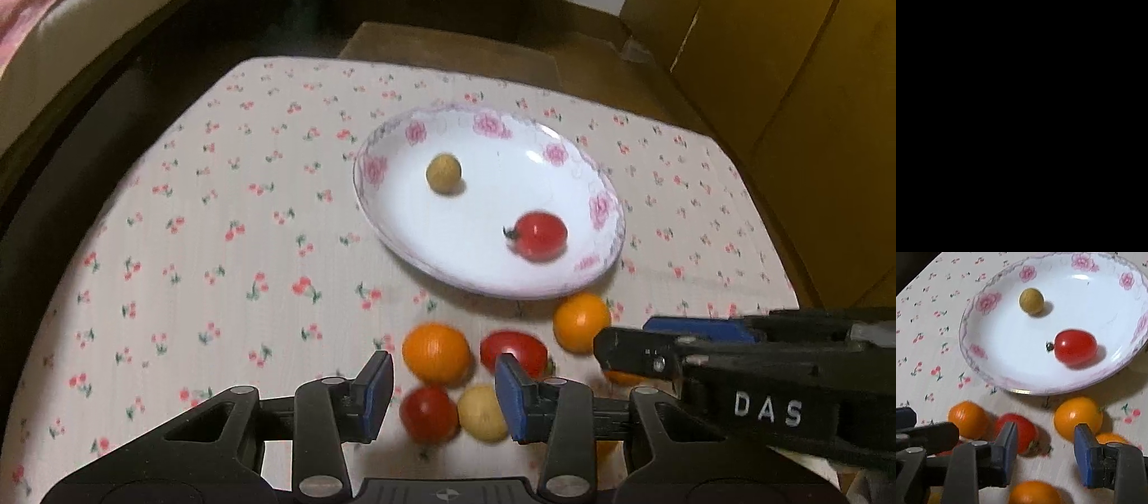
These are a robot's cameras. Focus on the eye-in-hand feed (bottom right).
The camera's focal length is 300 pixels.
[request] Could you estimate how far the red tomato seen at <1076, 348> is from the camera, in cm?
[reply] 23.9
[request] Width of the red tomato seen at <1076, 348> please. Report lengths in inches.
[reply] 1.3
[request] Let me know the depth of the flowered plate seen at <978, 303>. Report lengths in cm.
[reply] 30.5
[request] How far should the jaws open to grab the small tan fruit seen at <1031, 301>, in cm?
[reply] 2.5
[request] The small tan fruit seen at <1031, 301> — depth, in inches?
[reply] 11.5
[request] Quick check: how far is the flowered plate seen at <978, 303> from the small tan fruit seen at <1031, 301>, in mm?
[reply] 58
